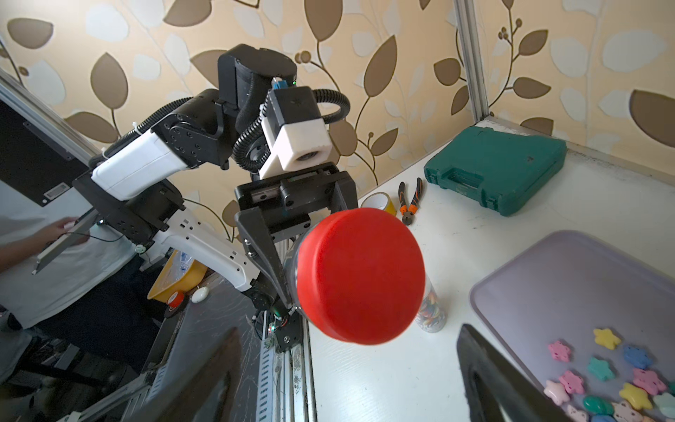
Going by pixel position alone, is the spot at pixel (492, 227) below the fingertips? No
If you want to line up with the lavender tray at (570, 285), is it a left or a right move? Right
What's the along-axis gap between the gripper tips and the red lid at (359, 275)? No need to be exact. 2 centimetres
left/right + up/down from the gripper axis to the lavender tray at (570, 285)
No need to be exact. Right by 34 centimetres, down by 17 centimetres
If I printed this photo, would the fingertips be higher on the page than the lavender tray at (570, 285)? No
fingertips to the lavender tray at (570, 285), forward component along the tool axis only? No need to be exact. 21 centimetres
